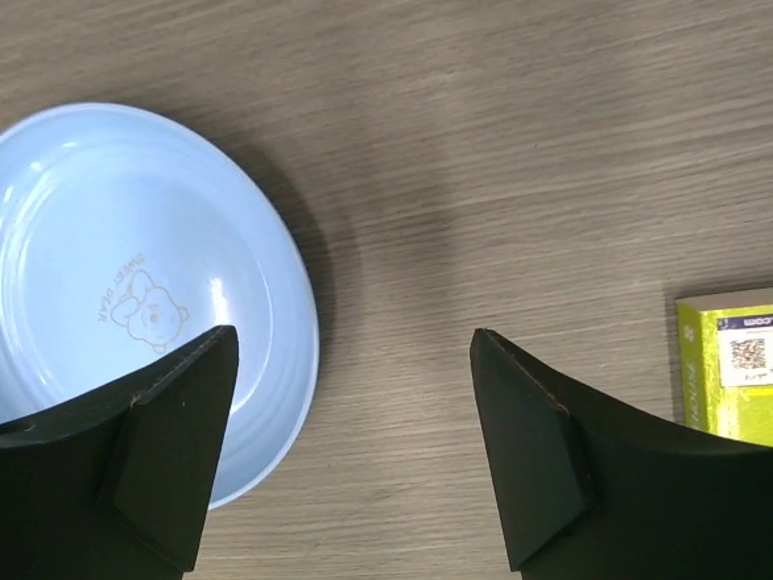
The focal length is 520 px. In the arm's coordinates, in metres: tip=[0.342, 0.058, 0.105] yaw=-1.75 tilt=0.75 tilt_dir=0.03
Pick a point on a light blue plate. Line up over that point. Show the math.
Light blue plate: pixel (104, 237)
Spot straight below the gripper: (393, 288)
Error right in the image ≈ -0.143 m
Error up in the image ≈ 0.021 m
Image right, in the arm's axes = (cos(yaw), sin(yaw)) = (cos(-1.75), sin(-1.75)) = (-0.178, -0.984)
Image up, in the arm's axes = (-sin(yaw), cos(yaw)) = (0.984, -0.178)
Move = error right × image right + error up × image up = -0.143 × (-0.178, -0.984) + 0.021 × (0.984, -0.178) = (0.046, 0.137) m
New position = tip + move = (0.342, 0.058) + (0.046, 0.137) = (0.388, 0.195) m
Distance to move = √(0.046² + 0.137²) = 0.145 m
Lined up to begin with (within 0.02 m)? 0.145 ≥ 0.02, so no
